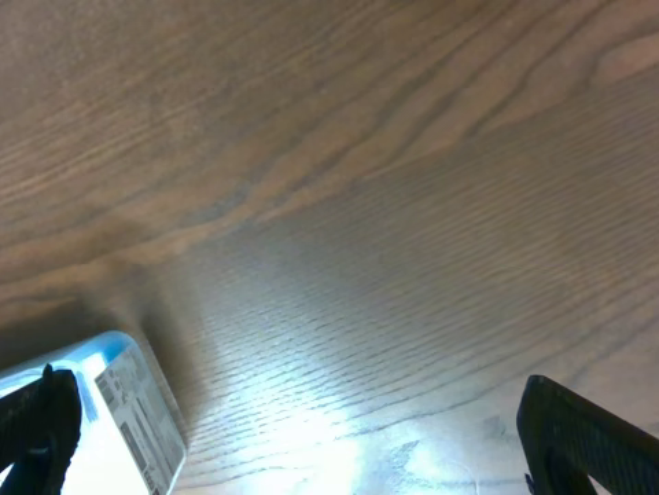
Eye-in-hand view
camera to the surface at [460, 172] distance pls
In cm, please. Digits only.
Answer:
28.5
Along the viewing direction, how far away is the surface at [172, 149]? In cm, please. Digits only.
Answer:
28.6
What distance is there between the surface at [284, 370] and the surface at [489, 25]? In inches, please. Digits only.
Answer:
10.0
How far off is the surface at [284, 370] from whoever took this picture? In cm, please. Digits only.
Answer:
31.0
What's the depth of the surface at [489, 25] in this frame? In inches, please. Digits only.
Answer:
10.6
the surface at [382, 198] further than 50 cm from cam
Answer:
No
